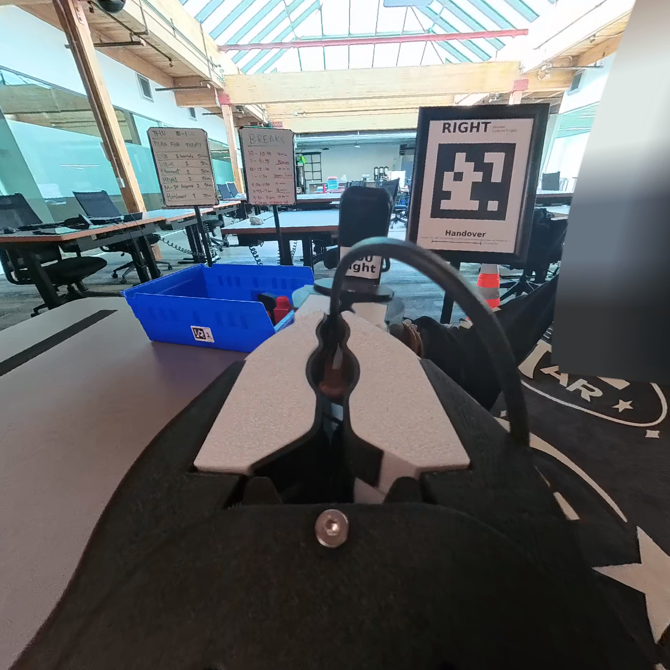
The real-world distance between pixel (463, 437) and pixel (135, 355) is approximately 579 millimeters.
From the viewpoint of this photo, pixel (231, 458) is 65 millimeters away.
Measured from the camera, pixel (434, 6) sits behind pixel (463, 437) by 4723 millimeters.
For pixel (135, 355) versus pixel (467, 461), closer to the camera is pixel (467, 461).
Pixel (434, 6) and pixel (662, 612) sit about 7543 millimeters from each other.
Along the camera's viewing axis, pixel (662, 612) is 138 millimeters out.
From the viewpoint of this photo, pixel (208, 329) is 484 millimeters away.
